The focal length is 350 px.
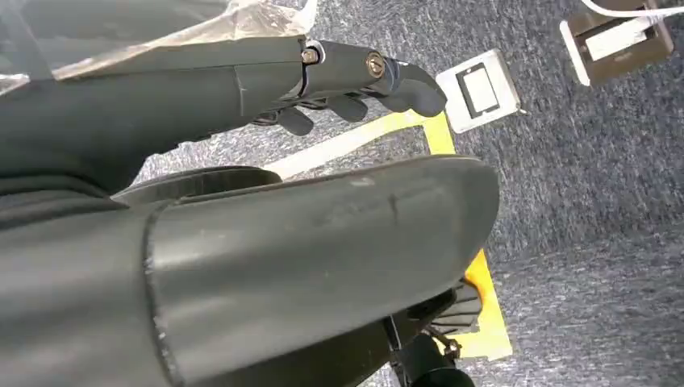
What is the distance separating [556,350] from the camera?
20.81 inches

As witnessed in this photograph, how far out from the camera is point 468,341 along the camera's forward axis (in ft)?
1.876

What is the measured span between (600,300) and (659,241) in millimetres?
114

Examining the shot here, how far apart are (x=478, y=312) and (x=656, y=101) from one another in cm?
39.8

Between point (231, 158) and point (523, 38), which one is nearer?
point (523, 38)

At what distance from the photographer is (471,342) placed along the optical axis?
0.570 m

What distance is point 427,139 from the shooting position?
626 millimetres

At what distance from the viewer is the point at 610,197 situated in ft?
1.643

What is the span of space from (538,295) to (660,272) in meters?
0.159

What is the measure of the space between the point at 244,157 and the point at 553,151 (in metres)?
0.587

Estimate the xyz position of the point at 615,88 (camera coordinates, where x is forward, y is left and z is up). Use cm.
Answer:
(50.1, -39.2, 15.7)

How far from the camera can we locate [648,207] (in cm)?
48.3

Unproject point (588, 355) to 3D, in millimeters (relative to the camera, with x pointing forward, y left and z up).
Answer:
(514, -362, -241)

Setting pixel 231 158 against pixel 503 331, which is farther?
pixel 231 158

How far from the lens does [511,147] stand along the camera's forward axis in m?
0.558

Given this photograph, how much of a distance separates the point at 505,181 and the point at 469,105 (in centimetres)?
14.2

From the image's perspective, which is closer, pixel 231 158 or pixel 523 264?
pixel 523 264

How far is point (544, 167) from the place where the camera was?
1.762 ft

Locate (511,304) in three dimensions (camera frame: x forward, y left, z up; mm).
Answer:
(549, -261, -174)

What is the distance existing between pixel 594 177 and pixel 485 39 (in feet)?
0.934

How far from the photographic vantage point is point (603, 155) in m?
0.505
